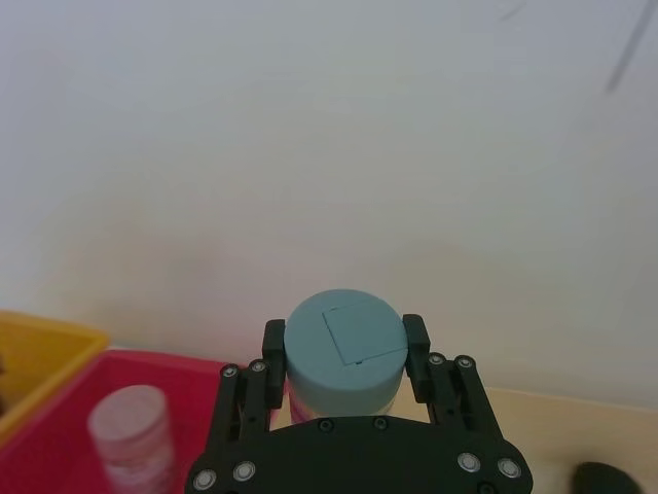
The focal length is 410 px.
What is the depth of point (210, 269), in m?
0.404
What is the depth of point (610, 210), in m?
0.300
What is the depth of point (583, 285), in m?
0.328
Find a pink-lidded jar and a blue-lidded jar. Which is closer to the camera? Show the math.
Pink-lidded jar: at (129, 422), depth ≈ 27.9 cm
Blue-lidded jar: at (345, 337), depth ≈ 15.7 cm
Compare the depths: 15.7 < 27.9
Closer to the camera: blue-lidded jar
